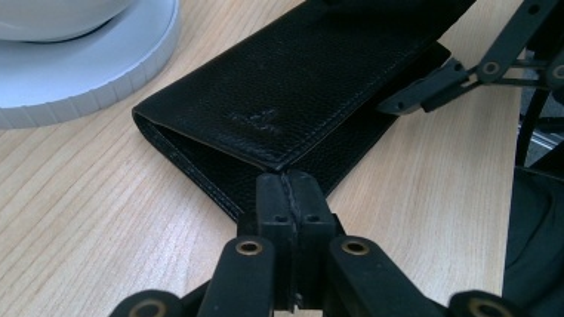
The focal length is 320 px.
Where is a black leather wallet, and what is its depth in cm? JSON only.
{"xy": [268, 111], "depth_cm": 12.7}
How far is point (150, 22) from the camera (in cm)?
18.5
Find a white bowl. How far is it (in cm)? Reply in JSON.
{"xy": [15, 19], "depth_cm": 12.5}
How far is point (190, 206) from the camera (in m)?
0.152
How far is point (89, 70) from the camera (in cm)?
16.3
